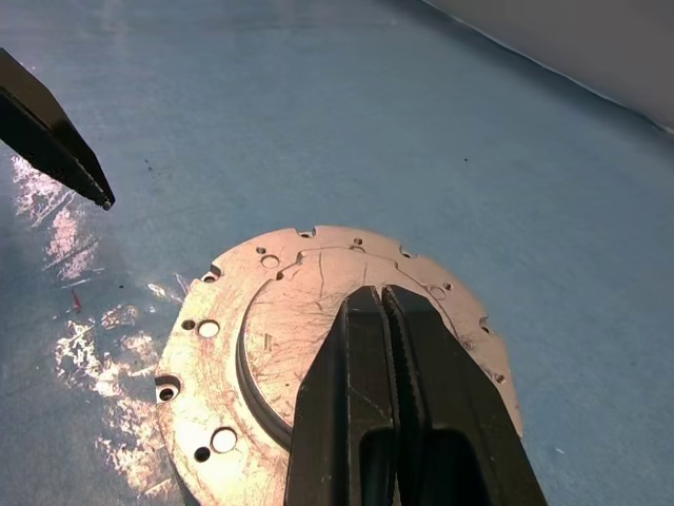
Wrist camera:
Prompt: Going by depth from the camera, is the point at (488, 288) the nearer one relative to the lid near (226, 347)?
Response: no

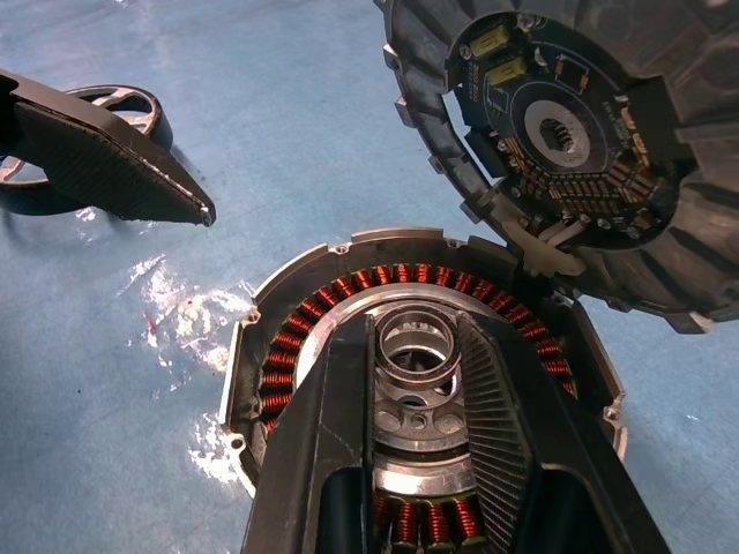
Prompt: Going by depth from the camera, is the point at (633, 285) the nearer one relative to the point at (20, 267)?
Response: yes

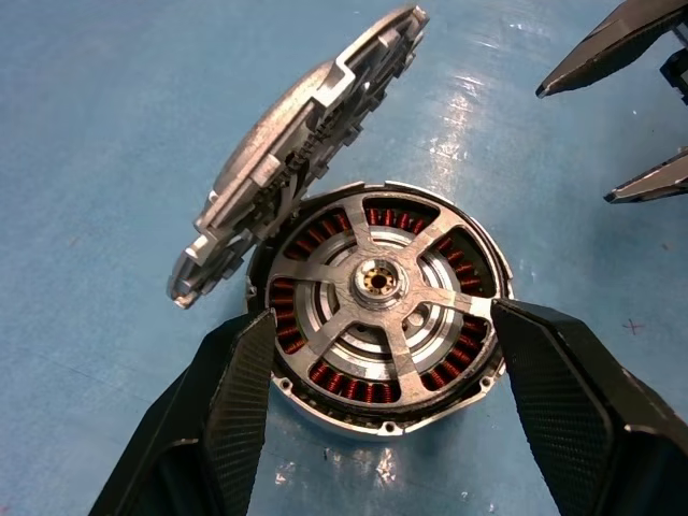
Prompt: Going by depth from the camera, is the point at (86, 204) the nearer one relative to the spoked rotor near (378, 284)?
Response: no

